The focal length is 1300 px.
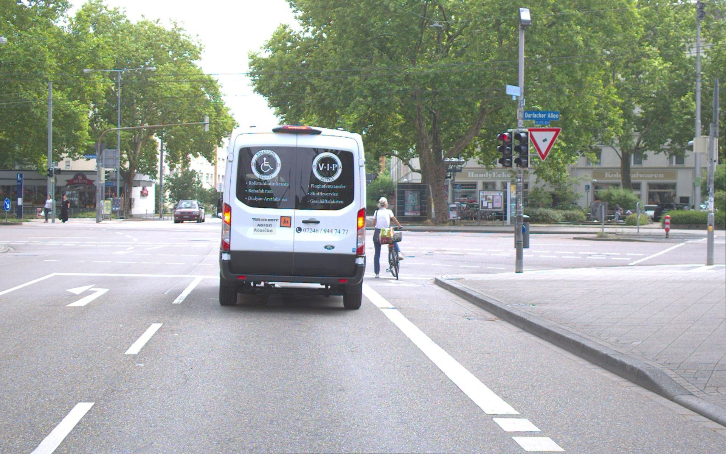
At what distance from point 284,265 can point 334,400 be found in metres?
7.55

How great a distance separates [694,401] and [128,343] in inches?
237

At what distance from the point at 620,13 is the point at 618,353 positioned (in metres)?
60.3

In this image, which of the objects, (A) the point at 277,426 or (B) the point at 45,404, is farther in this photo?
(B) the point at 45,404

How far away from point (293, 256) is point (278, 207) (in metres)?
0.70

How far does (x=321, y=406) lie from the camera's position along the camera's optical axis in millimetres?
9510

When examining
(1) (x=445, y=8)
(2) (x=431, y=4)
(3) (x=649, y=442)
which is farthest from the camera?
(1) (x=445, y=8)

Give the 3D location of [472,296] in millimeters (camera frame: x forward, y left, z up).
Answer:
(21397, -1852, -1215)

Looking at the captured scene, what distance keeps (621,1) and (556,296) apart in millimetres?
55326

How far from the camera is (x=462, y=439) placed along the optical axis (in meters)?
8.34

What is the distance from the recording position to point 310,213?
17.4 meters

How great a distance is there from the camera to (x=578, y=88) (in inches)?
2686

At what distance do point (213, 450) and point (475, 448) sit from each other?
1627 millimetres

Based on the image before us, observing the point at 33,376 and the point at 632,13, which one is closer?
the point at 33,376

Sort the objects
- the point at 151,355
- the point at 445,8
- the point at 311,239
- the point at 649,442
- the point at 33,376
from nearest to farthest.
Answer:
the point at 649,442, the point at 33,376, the point at 151,355, the point at 311,239, the point at 445,8

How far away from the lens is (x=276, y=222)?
17.4 meters

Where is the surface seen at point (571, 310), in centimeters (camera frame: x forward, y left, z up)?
(1771, -289, -119)

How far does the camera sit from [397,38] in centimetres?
7818

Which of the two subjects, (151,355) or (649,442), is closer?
(649,442)

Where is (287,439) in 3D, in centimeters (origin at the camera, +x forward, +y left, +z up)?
(823, 46, -137)

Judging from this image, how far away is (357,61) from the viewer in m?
69.5

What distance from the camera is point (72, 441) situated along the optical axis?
8010 mm

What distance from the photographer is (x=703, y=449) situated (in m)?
8.30
